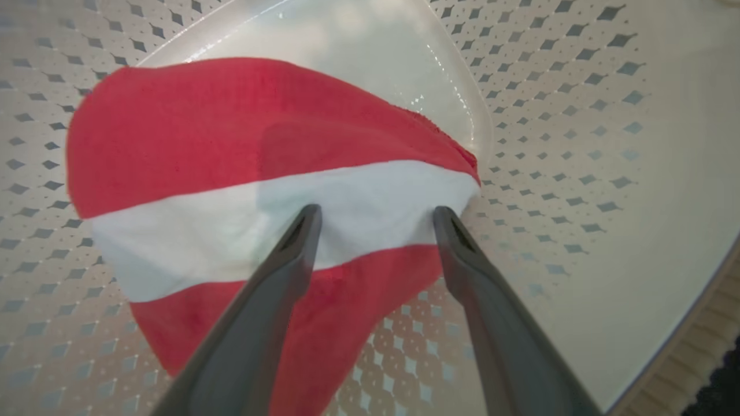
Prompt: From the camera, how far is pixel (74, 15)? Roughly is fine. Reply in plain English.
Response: Estimated at 10 cm.

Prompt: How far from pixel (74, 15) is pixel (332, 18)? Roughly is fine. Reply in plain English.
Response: About 13 cm.

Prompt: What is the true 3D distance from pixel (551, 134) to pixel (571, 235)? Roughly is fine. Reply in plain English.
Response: Approximately 7 cm.

